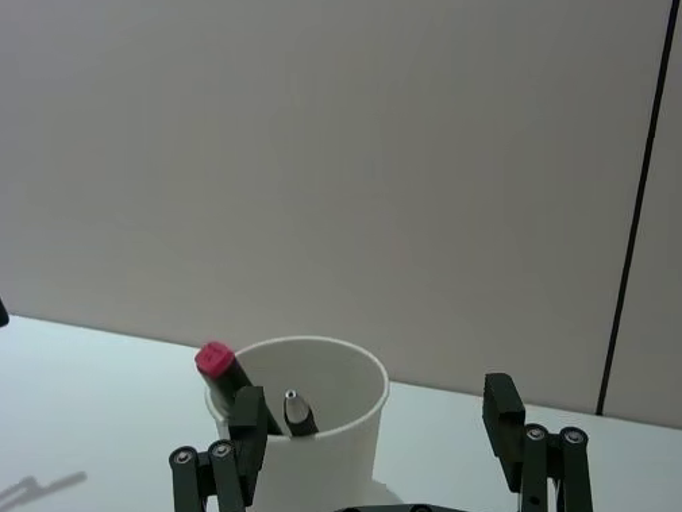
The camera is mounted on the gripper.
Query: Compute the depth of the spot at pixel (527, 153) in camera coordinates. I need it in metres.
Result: 0.354
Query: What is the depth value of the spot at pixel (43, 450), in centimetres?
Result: 39.3
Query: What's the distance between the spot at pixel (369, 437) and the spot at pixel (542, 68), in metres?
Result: 0.249
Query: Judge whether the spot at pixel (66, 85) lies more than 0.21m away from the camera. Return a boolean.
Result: True
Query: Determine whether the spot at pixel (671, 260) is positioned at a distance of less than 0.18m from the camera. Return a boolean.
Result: False
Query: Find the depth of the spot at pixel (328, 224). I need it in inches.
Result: 16.7
